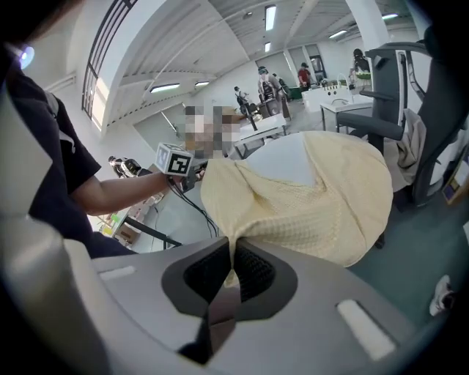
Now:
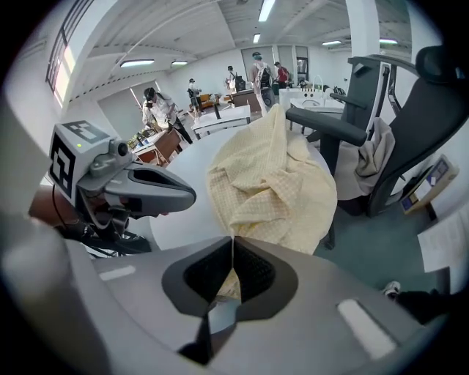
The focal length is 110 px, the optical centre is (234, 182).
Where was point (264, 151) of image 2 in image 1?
[330, 153]
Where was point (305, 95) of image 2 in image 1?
[329, 94]
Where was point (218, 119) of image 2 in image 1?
[255, 131]
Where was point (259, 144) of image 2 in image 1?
[323, 147]
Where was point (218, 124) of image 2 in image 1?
[255, 135]
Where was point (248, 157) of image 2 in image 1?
[320, 159]
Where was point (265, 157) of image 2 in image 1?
[334, 158]
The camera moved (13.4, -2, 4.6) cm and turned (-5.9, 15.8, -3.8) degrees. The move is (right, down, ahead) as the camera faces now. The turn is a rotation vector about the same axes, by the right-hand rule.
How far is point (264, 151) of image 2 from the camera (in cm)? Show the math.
Match in image 1: (330, 153)
Lens distortion: too large to triangulate
Depth by eye ≈ 27.4 cm
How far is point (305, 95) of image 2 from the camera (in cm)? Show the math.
Match in image 1: (329, 94)
Lens distortion: too large to triangulate
Depth by eye ≈ 242.1 cm
